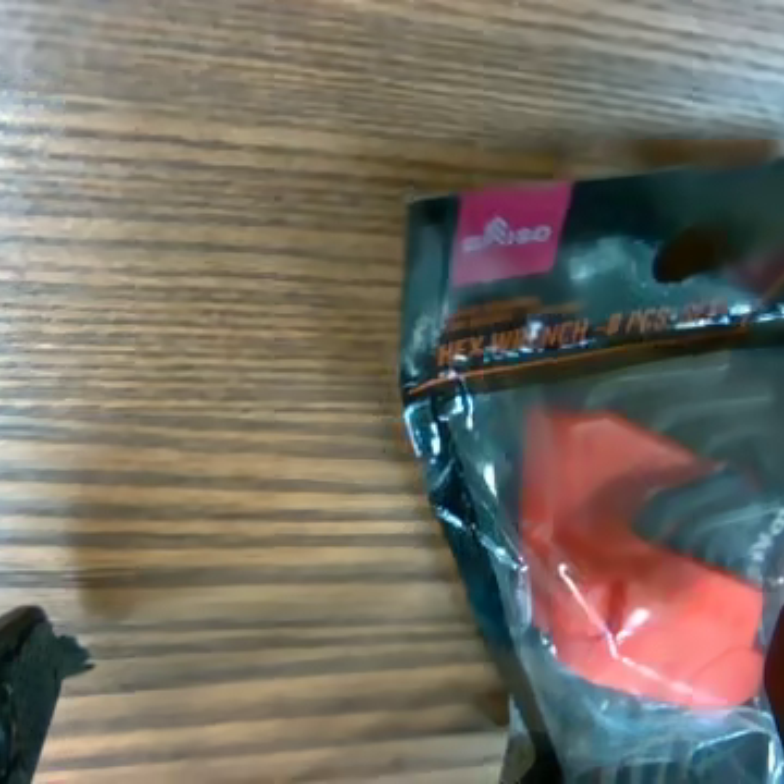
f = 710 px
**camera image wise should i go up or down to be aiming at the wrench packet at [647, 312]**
It's up.

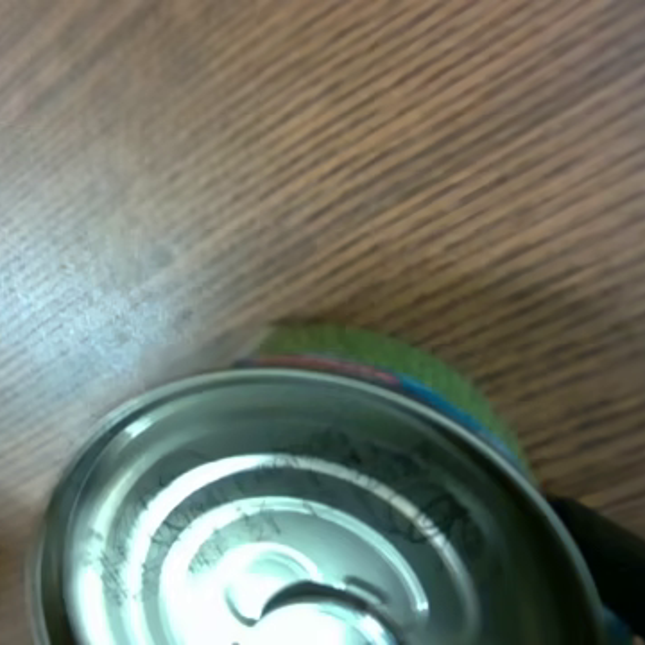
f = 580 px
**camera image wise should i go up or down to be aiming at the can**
It's up.

